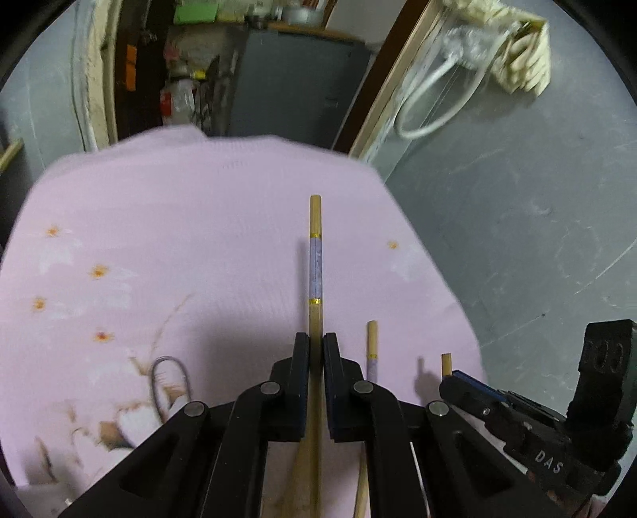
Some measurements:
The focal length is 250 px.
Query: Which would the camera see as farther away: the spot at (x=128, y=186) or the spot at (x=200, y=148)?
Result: the spot at (x=200, y=148)
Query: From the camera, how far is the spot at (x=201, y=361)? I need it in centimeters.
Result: 13.3 centimetres
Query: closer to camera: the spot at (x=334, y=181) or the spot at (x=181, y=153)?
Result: the spot at (x=181, y=153)
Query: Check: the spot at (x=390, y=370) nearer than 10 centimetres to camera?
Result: no
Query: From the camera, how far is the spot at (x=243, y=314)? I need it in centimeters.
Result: 15.8 centimetres
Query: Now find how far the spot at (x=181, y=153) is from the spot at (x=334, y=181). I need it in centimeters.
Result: 16.9 centimetres
